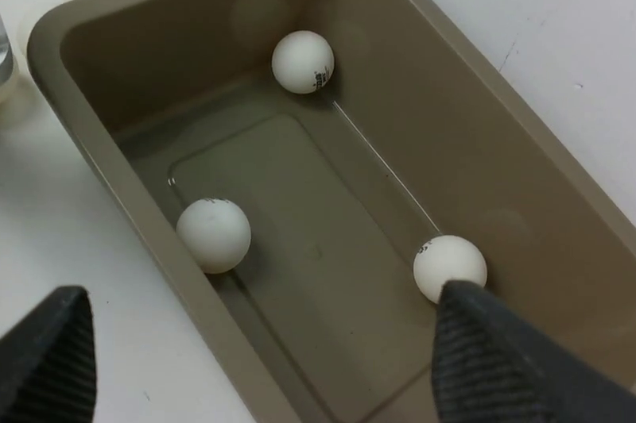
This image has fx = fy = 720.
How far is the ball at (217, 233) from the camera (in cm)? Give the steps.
Actual size ≈ 3.9 cm
Opposite edges: (196, 201), (238, 264)
Apparent size = √((238 - 196)² + (264 - 201)²) = 76 px
Distance = focal length × actual size / apparent size = 720 × 3.9 / 76 = 36.9 cm
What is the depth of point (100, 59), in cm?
37.0
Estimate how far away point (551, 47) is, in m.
0.396
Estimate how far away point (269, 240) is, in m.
0.418
